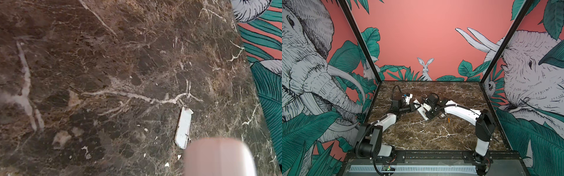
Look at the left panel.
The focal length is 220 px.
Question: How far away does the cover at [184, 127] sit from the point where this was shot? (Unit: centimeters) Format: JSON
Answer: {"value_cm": 34.3}

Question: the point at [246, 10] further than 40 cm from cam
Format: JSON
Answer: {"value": true}

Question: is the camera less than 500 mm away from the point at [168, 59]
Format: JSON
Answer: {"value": true}

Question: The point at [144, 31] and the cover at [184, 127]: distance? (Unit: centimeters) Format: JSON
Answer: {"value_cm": 14.7}

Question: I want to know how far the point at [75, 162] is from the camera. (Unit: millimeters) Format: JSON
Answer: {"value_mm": 227}

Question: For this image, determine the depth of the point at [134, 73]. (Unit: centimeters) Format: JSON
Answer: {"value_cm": 30.5}

